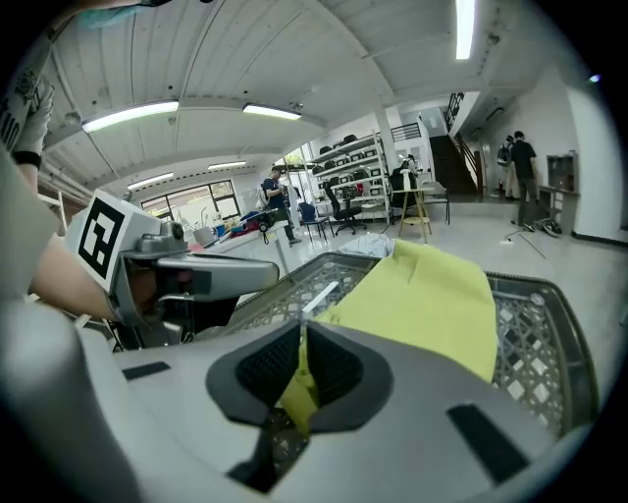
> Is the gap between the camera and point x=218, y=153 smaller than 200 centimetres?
No.
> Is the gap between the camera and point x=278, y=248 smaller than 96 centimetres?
Yes.
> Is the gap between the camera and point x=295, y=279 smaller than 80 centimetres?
Yes.
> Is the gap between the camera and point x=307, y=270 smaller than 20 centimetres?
No.
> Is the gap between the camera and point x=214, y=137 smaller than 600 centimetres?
Yes.
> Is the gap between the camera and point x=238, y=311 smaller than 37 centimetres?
Yes.
